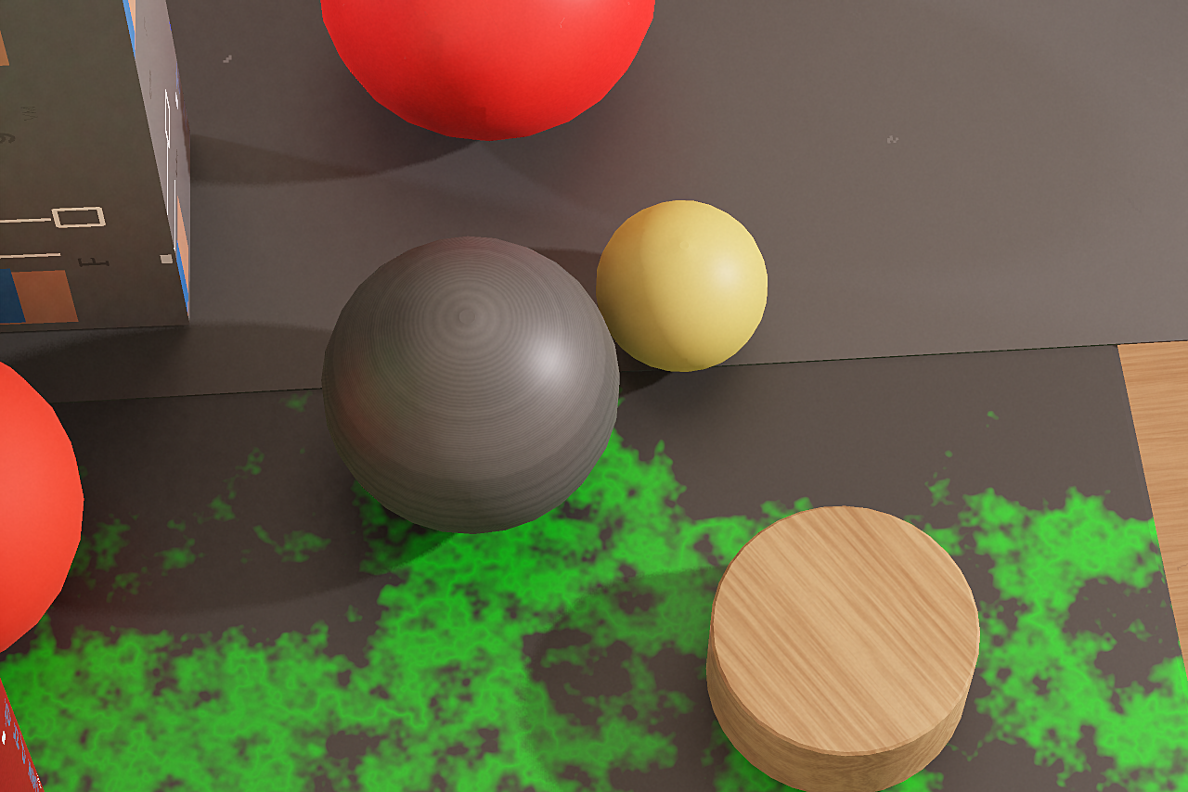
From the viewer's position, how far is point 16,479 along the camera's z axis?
758 millimetres

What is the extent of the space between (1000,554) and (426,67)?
173mm

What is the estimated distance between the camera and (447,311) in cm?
76.8

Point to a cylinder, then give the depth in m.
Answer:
(841, 650), 0.777 m

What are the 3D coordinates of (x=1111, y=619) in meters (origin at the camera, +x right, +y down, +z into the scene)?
(0.118, 0.051, 0.810)

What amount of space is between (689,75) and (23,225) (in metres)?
0.175

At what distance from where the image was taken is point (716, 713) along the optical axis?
0.796 m

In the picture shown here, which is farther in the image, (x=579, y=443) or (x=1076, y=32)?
(x=1076, y=32)

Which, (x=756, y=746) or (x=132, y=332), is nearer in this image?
(x=756, y=746)

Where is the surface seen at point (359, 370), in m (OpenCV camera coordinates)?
(-0.051, -0.006, 0.773)

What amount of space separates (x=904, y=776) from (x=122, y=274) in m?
0.211

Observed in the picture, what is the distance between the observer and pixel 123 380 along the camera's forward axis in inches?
32.83

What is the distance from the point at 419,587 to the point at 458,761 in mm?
43

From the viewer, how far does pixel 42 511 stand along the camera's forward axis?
0.763 metres

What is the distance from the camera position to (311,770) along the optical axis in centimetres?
79.3

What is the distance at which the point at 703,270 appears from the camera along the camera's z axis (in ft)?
2.639

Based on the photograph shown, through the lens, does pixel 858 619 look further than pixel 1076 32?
No

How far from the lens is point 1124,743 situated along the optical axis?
79.7cm
